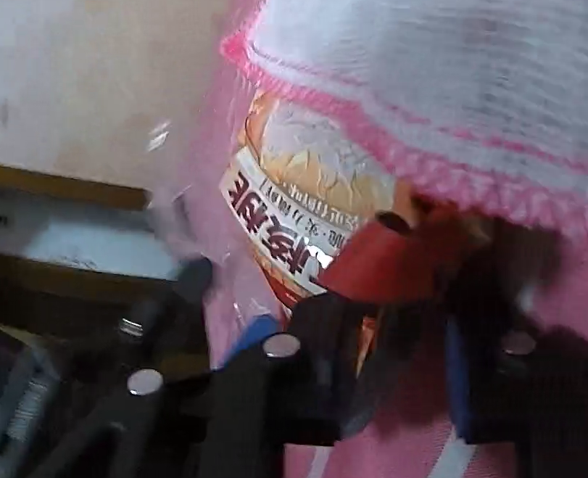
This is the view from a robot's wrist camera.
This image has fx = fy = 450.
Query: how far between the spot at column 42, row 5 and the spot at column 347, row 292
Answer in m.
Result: 1.67 m
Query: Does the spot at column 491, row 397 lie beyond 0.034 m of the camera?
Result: yes
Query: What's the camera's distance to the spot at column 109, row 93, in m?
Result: 1.43 m
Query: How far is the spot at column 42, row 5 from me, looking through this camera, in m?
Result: 1.25 m
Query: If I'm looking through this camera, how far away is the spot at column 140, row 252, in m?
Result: 3.41 m
